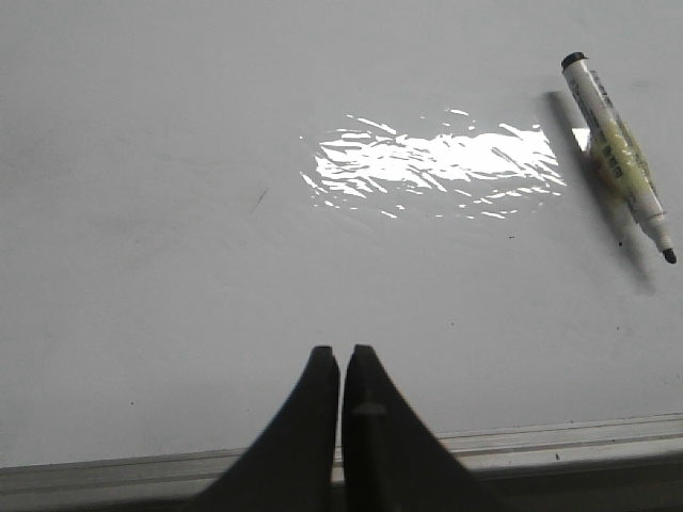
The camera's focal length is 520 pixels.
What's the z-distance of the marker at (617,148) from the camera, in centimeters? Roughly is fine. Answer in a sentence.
I'd say 29 cm.

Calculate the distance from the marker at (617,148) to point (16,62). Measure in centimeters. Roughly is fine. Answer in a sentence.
I get 34 cm.

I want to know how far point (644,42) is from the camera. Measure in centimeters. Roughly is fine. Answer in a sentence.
Its depth is about 36 cm.

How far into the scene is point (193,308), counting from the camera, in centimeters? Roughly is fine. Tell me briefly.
27 cm from the camera.

